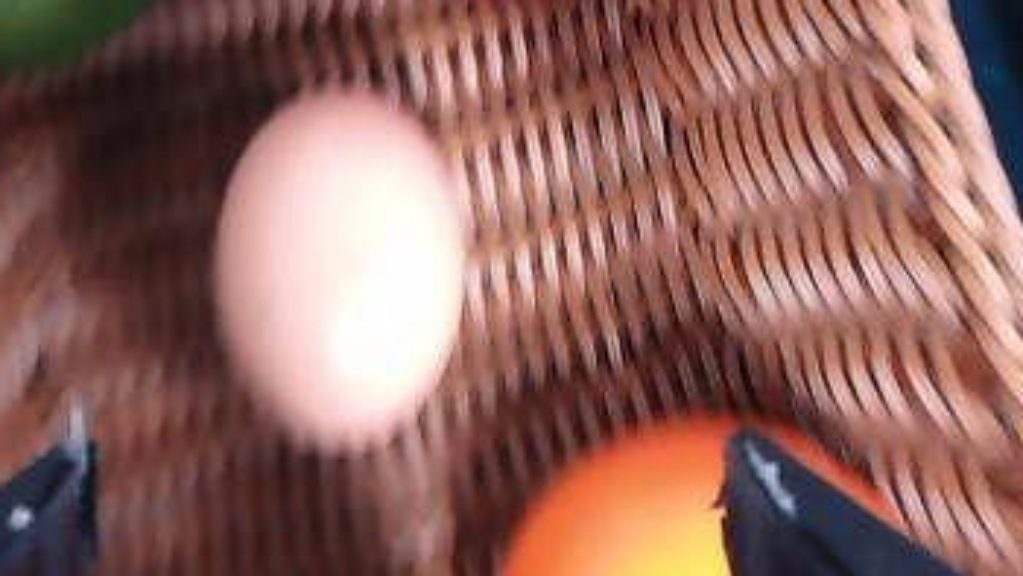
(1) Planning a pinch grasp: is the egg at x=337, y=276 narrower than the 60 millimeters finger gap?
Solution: Yes
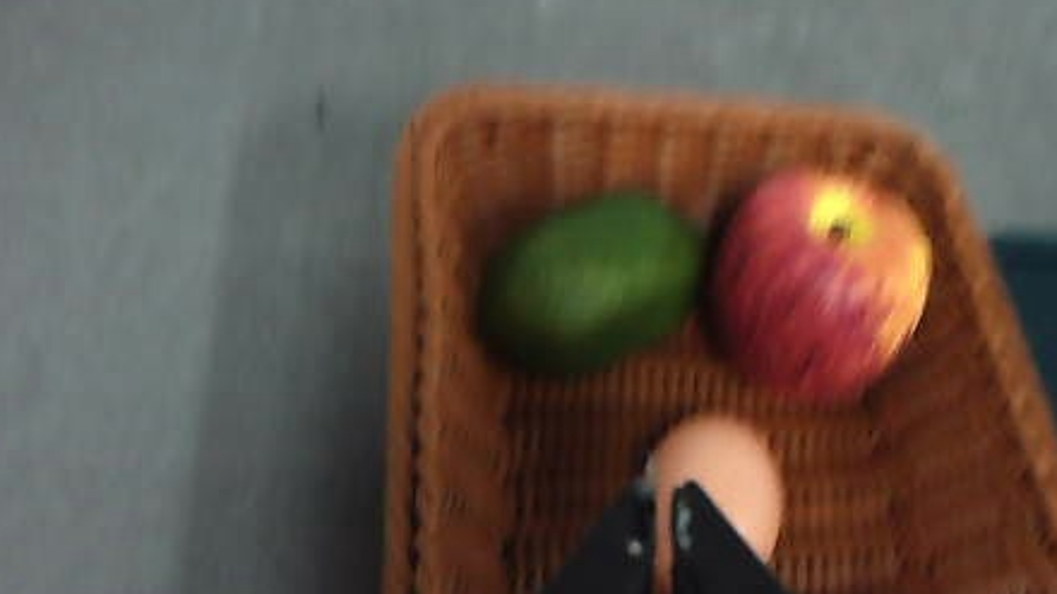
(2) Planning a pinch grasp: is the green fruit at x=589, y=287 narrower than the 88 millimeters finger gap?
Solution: Yes
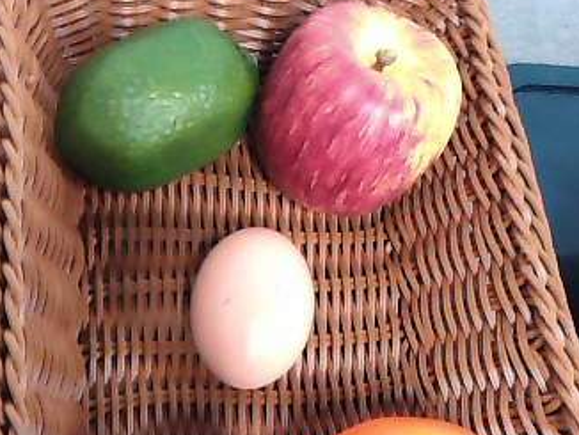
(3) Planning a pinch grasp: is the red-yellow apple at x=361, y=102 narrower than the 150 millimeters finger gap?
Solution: Yes
